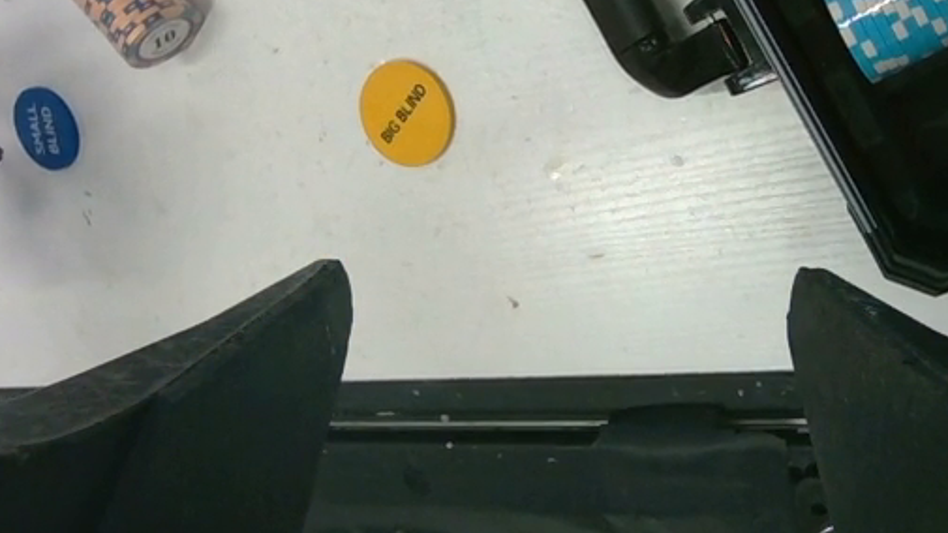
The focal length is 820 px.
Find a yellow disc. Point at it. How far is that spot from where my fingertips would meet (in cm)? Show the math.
Where the fingertips would meet: pixel (566, 277), depth ~ 14.9 cm
Yellow disc: pixel (404, 104), depth ~ 36.4 cm
Forward = object depth - fingertip depth = 36.4 - 14.9 = 21.5 cm
Right of the fingertips ~ -7.7 cm
Down from the fingertips ~ -5.1 cm
Straight-line distance = sqrt(forward**2 + right**2 + down**2) = sqrt(21.5**2 + (-7.7)**2 + (-5.1)**2) = 23.4 cm
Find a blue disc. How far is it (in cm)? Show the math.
Location: (44, 121)
Edge pixels: (34, 88), (60, 167)
Apparent span = sqrt((60 - 34)**2 + (167 - 88)**2) = 83 px
True span ~ 4.7 cm
Depth = focal length * true span / apparent span = 820 * 4.7 / 83 = 46.4 cm
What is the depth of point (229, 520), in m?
0.097
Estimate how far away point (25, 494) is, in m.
0.062
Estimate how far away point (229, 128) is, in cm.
41.2
